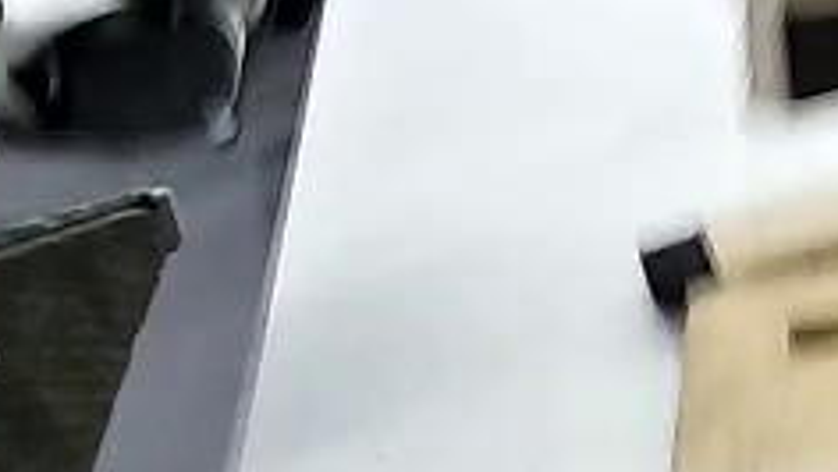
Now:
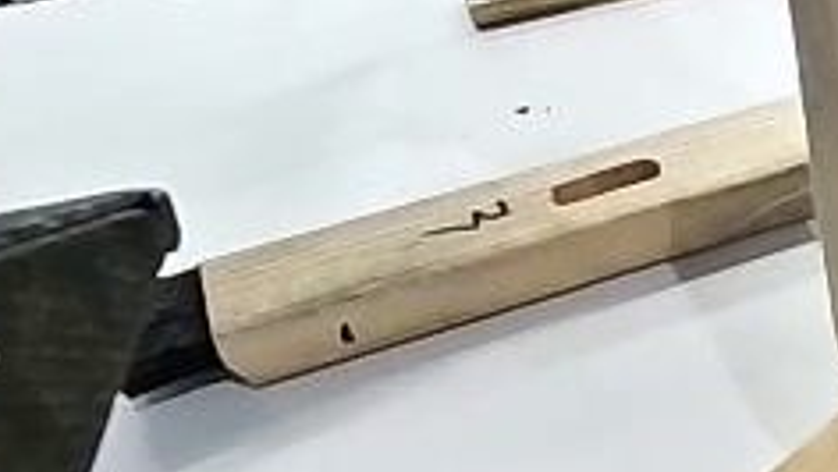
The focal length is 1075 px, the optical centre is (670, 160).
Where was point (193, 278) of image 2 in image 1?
[693, 234]
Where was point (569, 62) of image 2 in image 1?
out of view
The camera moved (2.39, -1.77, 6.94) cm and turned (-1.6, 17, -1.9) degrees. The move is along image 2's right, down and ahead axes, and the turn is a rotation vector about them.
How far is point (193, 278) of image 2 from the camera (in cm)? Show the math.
Same point in image 1: (693, 234)
Lens distortion: small
Corrected for the turn = (693, 234) rotated by (1.6, -17, 1.9) degrees = (364, 201)
Parallax in x = 364 - 193 = 171 px
Pixels from centre = 364 - 670 = -306 px
Depth = (focal length * move right - pixels from centre * move ahead) / parallax = (1075 * 2.39 - (-306) * 6.94) / 171 = (2569.25 - (-2123.64)) / 171 = 4692.89 / 171 = 27.4 cm
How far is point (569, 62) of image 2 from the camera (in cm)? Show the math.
Same point in image 1: out of view, so can't triangulate
Depth by eye: about 38.2 cm
